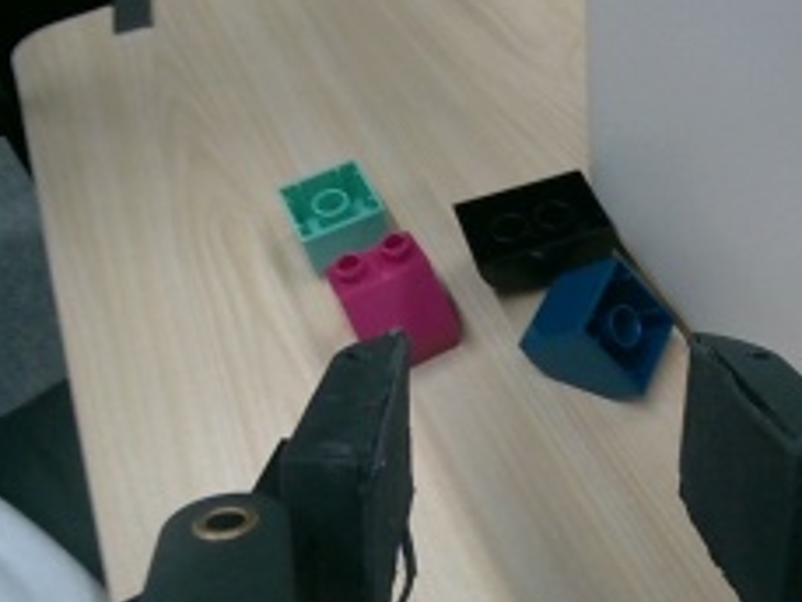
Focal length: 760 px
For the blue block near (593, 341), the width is 4.1 cm.
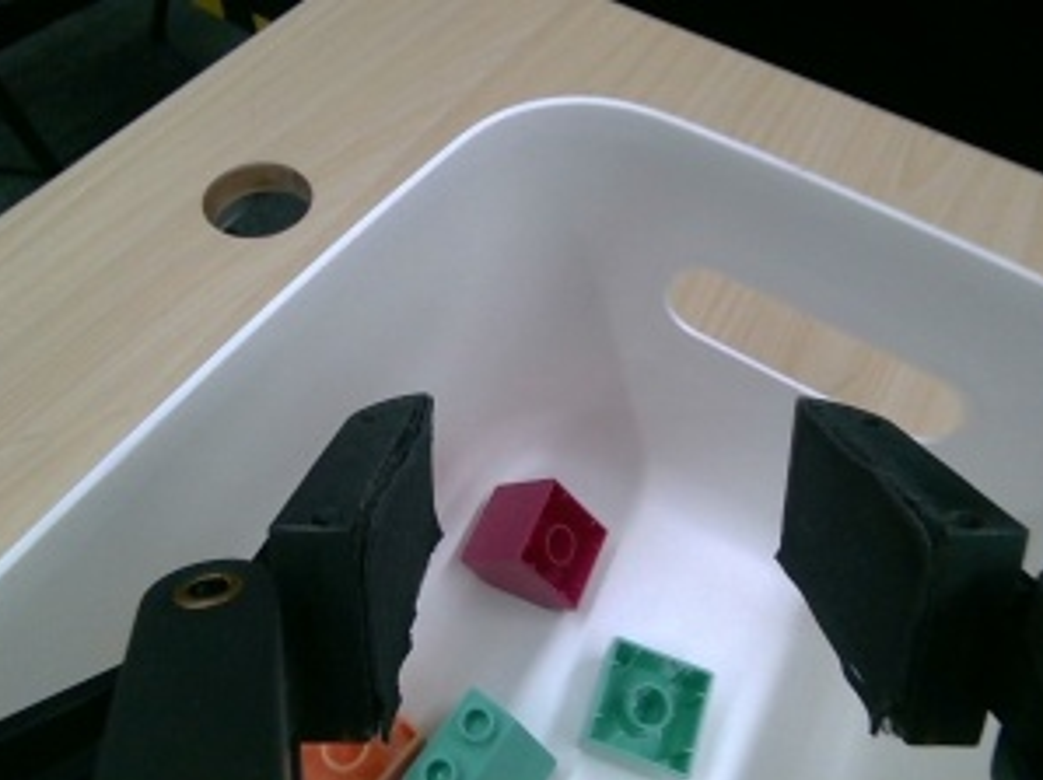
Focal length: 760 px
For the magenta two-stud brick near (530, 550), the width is 4.0 cm.
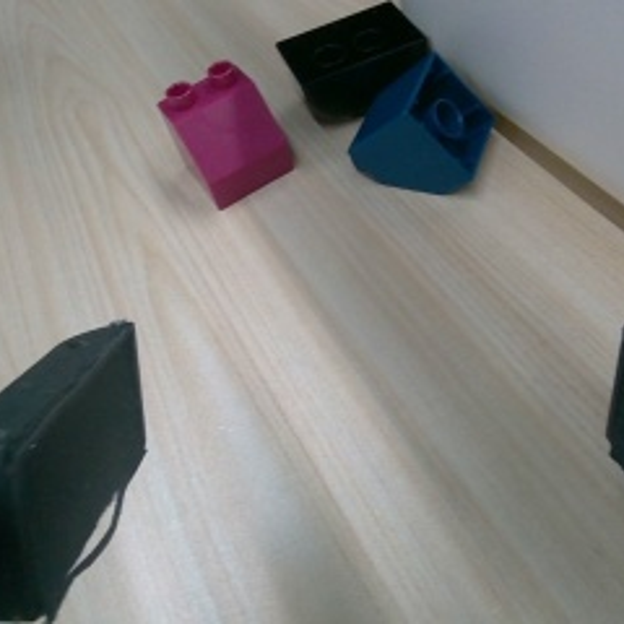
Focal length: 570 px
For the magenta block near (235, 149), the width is 3.3 cm.
